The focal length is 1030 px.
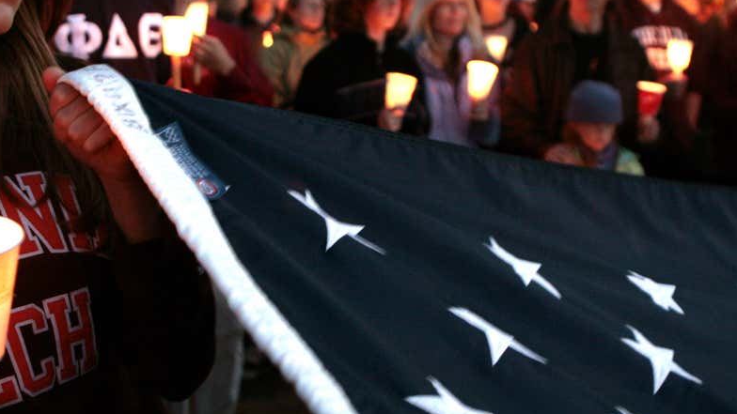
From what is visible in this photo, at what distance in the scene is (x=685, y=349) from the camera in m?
2.39

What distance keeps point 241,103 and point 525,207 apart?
2.80 feet

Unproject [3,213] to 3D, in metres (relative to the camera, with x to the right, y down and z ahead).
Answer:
(-0.60, 0.01, 1.70)

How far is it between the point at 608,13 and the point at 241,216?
5.49m

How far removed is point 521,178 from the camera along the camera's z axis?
264 cm

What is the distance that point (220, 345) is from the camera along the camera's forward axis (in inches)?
193

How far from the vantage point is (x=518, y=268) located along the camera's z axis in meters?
2.23

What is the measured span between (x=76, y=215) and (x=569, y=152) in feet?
12.6

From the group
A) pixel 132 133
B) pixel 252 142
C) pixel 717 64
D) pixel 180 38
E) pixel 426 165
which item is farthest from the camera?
pixel 717 64

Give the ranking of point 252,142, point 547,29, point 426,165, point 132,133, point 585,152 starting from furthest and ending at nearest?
point 547,29 → point 585,152 → point 426,165 → point 252,142 → point 132,133

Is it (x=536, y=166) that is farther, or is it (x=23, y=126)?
(x=536, y=166)

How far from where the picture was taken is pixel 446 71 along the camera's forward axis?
6131mm

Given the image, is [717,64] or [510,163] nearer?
[510,163]

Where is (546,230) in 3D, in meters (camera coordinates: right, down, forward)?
(0.44, 0.06, 2.53)

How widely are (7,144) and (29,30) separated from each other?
0.24m

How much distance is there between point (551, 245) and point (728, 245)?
0.92m

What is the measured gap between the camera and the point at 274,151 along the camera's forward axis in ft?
6.58

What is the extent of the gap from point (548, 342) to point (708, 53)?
6407 millimetres

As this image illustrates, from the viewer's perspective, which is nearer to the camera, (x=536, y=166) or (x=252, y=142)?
(x=252, y=142)

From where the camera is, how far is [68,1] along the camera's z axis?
6.57 ft

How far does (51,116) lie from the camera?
5.77ft

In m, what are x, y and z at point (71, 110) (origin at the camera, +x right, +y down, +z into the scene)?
(-0.48, -0.16, 1.69)

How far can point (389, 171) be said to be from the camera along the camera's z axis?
2.31 meters
